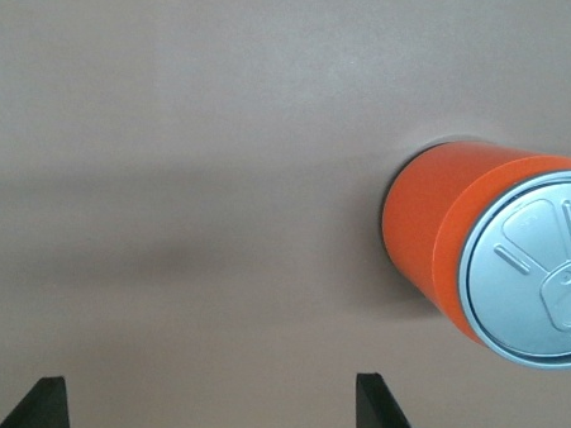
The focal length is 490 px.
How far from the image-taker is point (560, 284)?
0.403 metres

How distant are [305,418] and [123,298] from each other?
283mm

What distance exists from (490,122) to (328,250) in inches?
9.30

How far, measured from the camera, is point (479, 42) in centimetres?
55.5

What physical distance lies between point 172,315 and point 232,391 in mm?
128

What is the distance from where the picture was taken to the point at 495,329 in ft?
1.345

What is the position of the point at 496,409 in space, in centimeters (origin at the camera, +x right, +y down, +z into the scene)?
(27.2, 25.3, 65.9)

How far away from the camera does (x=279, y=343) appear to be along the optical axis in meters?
0.619

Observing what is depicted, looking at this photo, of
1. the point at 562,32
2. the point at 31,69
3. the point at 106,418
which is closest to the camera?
the point at 31,69

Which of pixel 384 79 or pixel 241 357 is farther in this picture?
pixel 241 357

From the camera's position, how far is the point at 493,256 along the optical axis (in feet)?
1.299

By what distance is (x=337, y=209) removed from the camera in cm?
58.6

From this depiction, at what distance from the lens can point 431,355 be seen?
636 millimetres

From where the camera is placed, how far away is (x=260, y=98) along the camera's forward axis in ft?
1.808

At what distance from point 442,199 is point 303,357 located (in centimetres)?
28.9

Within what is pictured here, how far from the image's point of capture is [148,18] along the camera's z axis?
1.715ft

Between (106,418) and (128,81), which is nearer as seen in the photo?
(128,81)

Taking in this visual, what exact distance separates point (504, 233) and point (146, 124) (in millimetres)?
381

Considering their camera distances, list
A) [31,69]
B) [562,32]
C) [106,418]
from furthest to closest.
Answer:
[106,418]
[562,32]
[31,69]

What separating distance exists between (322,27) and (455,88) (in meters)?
0.165

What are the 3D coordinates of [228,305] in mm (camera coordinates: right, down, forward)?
(-71, 113, 603)

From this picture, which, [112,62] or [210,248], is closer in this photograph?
[112,62]

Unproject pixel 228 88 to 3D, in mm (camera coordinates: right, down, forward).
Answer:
(-65, -142, 546)
